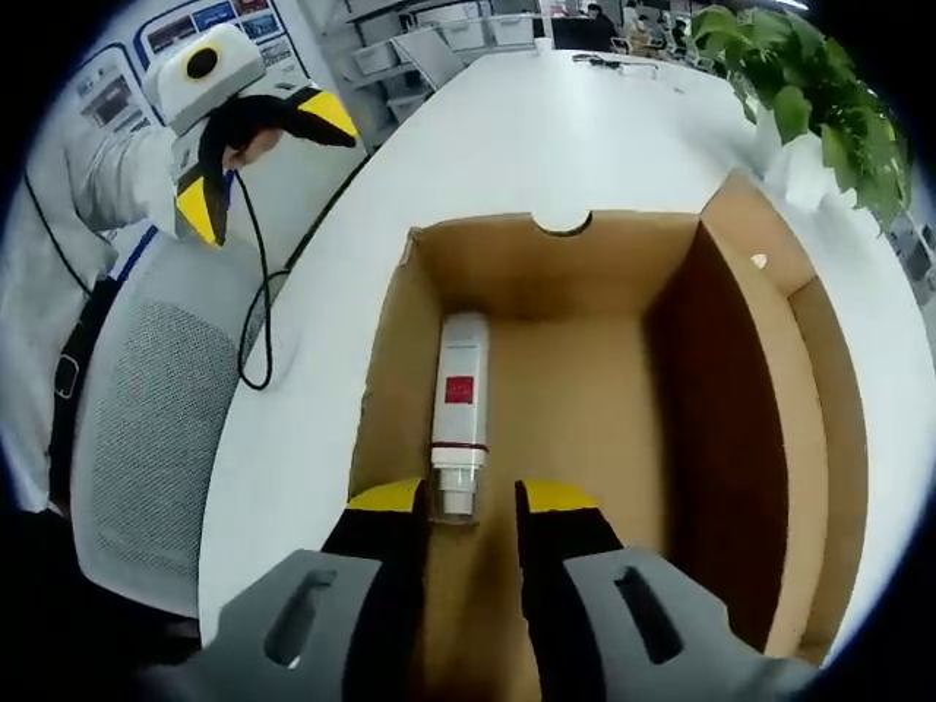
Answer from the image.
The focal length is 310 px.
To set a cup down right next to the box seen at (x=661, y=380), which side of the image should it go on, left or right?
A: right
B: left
A

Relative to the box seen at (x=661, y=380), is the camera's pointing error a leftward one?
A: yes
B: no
A

